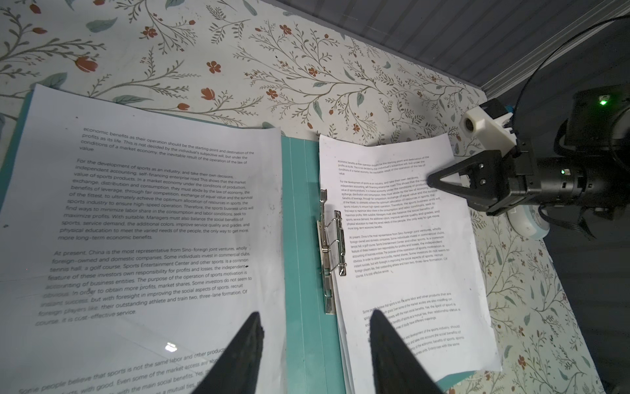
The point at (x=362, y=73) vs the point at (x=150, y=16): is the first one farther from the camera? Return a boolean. True
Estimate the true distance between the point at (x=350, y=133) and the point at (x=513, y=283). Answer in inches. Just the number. 16.0
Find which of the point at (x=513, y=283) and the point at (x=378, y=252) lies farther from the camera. point at (x=513, y=283)
